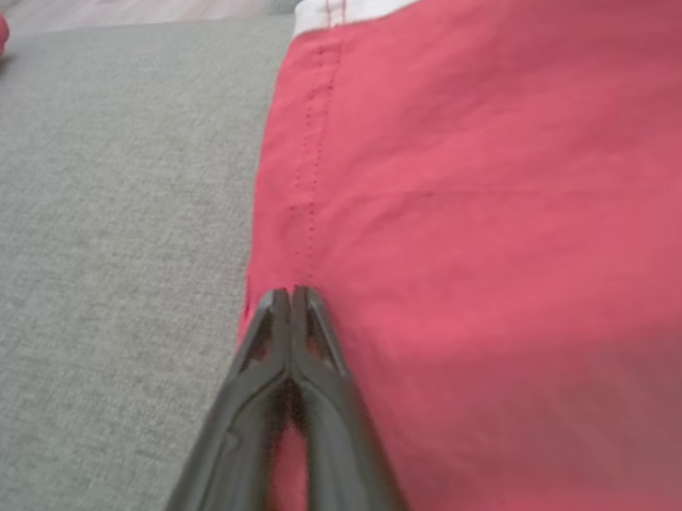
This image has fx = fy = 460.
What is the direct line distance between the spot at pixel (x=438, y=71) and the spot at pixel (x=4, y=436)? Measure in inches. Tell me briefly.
Somewhere around 5.3 inches.
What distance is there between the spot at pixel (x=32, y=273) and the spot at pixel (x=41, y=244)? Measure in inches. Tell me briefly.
I'd say 0.5 inches.
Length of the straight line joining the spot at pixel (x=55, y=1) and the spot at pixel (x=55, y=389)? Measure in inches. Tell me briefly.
Somewhere around 77.3 inches.
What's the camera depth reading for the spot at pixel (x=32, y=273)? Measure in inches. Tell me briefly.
The camera is 5.0 inches from the spot at pixel (x=32, y=273).
